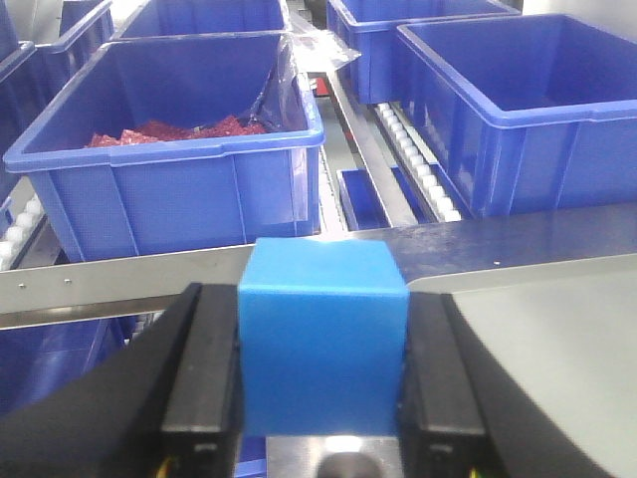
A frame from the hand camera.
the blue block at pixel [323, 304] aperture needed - 3.4 centimetres
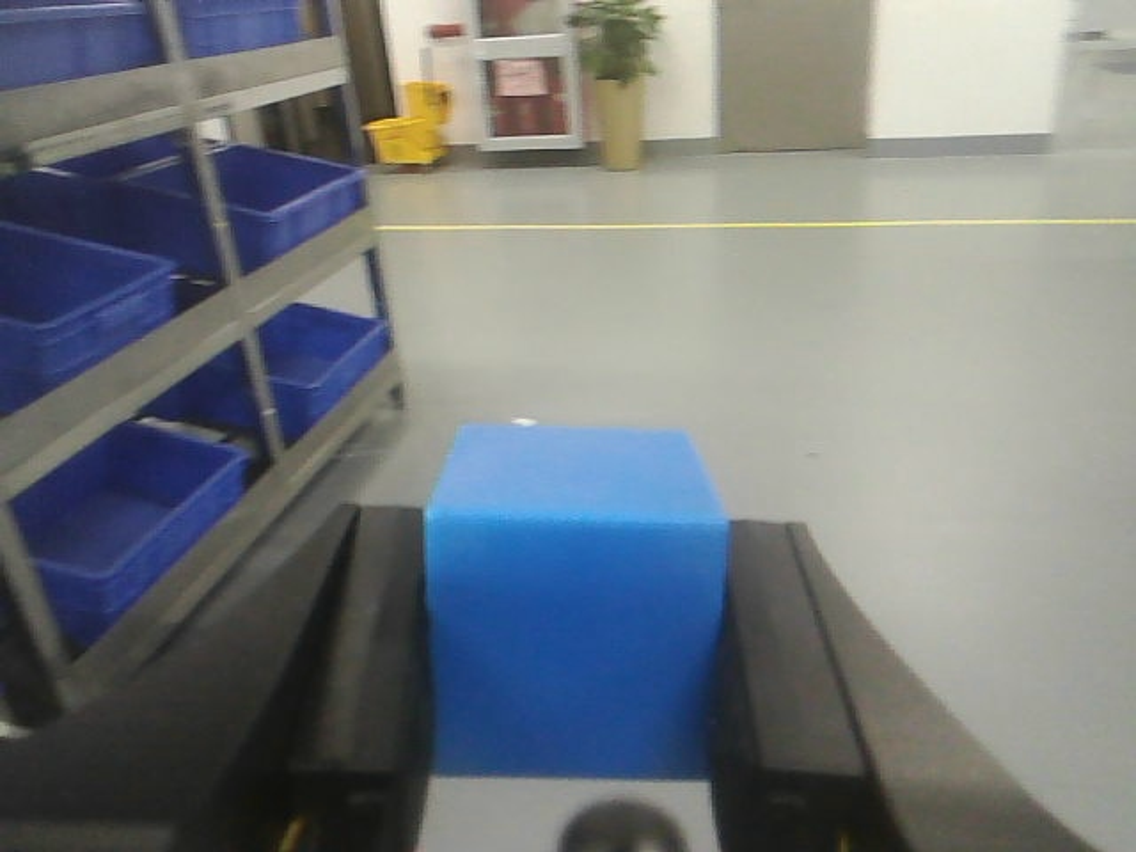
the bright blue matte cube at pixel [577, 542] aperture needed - 3.3 centimetres
